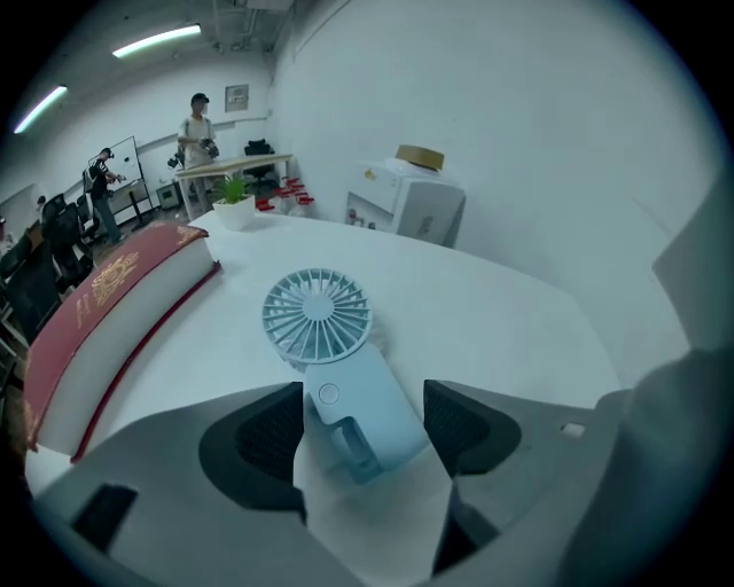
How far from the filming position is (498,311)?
25.9 centimetres

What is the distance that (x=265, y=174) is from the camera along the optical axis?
10.367 feet

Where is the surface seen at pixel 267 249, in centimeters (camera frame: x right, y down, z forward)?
(-15.5, -7.2, 24.3)

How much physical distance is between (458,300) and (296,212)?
1348 millimetres

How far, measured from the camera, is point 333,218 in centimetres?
131.4

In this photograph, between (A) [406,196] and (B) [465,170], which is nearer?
(A) [406,196]

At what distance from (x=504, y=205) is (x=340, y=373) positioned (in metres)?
0.632

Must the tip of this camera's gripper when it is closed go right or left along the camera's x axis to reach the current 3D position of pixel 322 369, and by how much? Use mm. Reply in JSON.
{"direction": "left", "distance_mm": 34}

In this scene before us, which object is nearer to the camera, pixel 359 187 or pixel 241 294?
pixel 241 294

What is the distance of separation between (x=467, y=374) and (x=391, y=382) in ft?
0.401

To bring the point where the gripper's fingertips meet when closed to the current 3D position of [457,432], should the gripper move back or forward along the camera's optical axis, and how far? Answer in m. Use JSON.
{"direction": "back", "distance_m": 0.050}

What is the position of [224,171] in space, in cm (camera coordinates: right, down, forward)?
(-123.4, -107.1, 104.7)

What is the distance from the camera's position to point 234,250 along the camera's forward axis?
226 millimetres

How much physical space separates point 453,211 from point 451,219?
32 mm

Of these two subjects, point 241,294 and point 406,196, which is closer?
point 241,294

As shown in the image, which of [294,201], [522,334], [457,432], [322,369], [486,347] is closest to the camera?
[457,432]

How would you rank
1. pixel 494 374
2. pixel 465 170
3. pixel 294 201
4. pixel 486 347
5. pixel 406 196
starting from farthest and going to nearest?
pixel 294 201
pixel 465 170
pixel 406 196
pixel 486 347
pixel 494 374

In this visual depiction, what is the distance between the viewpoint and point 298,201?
46.83 inches

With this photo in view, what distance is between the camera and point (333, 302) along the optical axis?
0.387 feet

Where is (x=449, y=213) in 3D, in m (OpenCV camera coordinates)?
(0.298, -0.300, 0.569)

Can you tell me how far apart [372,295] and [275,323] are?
0.404 ft

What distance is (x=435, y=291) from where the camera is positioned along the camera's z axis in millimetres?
253

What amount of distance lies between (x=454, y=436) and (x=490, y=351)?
0.180 metres

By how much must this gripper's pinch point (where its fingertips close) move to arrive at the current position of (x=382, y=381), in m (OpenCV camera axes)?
(0.001, -0.004, -0.015)

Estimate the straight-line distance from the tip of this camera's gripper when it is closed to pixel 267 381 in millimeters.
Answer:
92

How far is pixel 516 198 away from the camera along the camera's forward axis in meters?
0.381

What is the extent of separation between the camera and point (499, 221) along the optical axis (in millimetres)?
448
